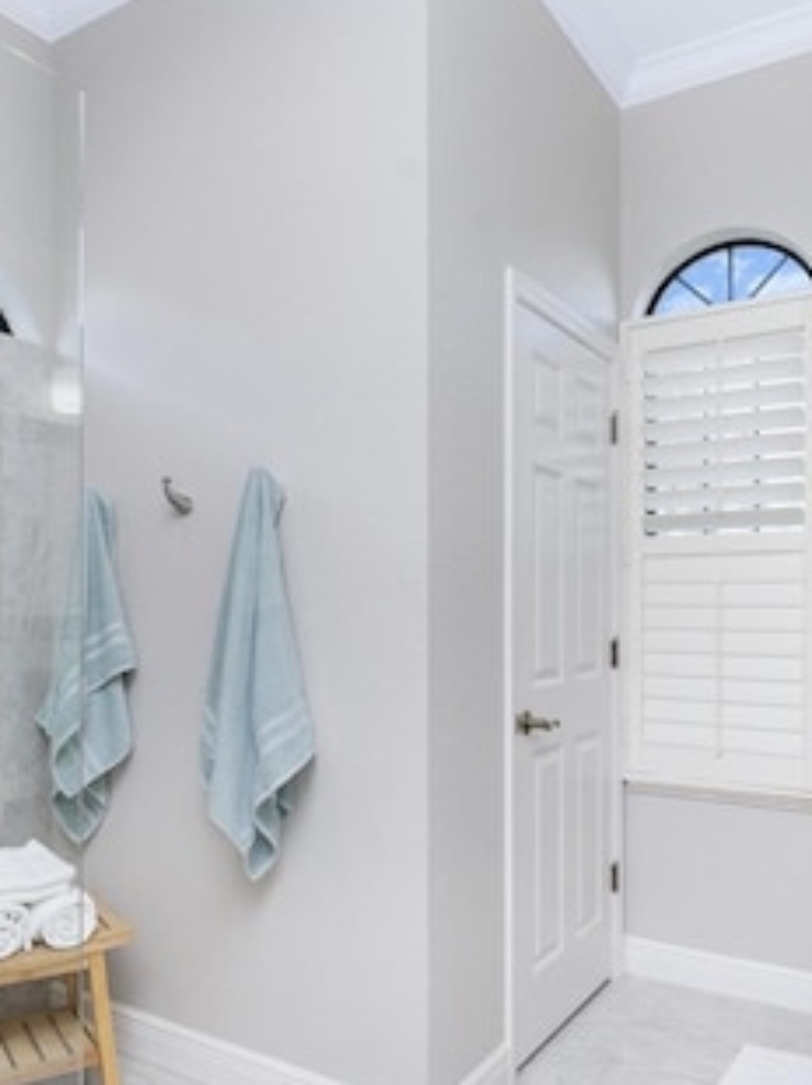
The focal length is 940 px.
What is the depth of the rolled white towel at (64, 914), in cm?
212.1
